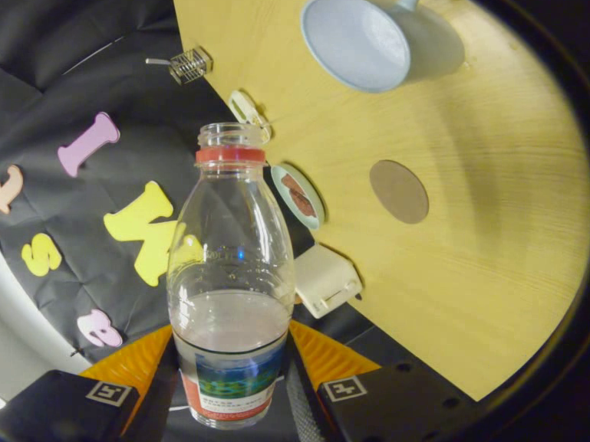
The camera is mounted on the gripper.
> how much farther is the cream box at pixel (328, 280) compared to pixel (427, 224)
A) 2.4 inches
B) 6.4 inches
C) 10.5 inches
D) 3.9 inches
C
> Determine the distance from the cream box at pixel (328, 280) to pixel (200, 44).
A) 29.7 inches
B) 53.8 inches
A
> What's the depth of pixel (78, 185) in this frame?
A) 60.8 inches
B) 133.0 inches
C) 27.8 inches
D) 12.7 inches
C
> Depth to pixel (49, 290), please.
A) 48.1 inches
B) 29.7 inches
B
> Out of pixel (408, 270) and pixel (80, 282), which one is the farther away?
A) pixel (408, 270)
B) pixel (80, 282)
B
